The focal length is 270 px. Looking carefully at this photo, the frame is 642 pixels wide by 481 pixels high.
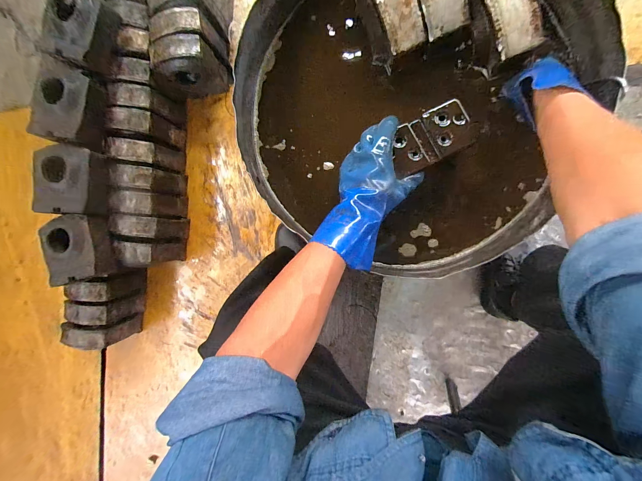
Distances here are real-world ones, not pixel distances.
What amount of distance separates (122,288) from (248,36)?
0.81 m

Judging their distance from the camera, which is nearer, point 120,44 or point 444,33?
point 444,33

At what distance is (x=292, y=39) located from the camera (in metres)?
0.54

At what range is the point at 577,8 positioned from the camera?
0.41 m

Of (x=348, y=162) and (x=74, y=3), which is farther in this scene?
(x=74, y=3)

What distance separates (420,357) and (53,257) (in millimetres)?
1056

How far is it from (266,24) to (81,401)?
4.653 feet

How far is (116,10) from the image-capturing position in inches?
29.40

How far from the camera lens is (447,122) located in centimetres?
41.7

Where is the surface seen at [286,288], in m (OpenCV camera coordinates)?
(-0.041, 0.057, 0.320)

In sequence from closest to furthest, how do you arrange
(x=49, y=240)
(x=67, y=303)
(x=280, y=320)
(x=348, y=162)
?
(x=280, y=320)
(x=348, y=162)
(x=49, y=240)
(x=67, y=303)

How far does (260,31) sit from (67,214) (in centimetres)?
66.6

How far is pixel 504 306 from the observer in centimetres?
65.5

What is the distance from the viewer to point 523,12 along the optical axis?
0.39m

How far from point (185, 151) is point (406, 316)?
901mm

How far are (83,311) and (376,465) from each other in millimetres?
985

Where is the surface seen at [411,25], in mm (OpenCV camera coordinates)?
(142, -338, 425)

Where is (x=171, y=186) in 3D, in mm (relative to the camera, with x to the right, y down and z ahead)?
(-479, -172, 864)

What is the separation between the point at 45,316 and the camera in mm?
1133

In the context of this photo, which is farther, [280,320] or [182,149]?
[182,149]

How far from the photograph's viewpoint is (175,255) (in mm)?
939

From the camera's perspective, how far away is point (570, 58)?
44.7 cm

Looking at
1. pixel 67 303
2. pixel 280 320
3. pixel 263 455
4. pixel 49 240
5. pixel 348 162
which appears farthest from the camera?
pixel 67 303
